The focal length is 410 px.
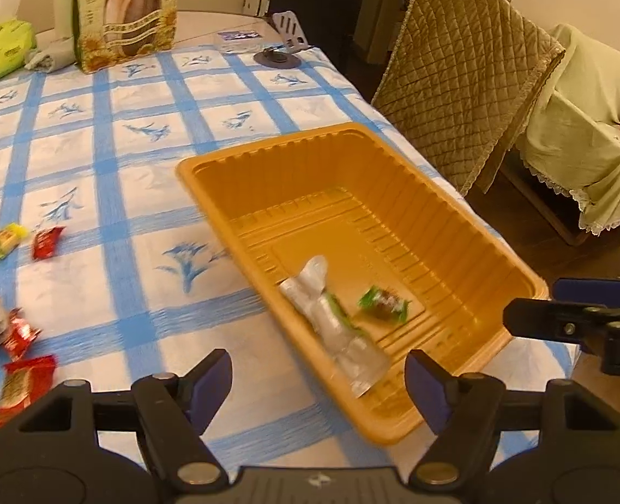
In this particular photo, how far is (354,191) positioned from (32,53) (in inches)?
26.00

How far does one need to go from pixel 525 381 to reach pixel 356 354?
0.547ft

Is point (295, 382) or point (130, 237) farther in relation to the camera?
point (130, 237)

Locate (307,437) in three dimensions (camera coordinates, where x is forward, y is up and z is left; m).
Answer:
(0.258, -0.127, 0.002)

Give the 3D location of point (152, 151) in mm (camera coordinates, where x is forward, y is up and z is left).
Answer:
(441, 117, 184)

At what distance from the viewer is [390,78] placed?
1.028 metres

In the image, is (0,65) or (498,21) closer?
(0,65)

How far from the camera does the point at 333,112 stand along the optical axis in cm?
57.0

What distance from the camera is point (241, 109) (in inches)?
21.14

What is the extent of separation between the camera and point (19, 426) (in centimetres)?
6.4

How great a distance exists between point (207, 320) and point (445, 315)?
20.8 cm

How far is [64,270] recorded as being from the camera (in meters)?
0.311

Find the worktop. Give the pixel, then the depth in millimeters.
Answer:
[111,142], 443 millimeters

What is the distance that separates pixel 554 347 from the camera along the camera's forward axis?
1.137 feet

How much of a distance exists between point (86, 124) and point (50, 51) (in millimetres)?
248

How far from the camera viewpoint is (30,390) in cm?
21.1

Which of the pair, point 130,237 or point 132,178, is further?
point 132,178

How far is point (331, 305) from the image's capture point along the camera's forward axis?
308 millimetres
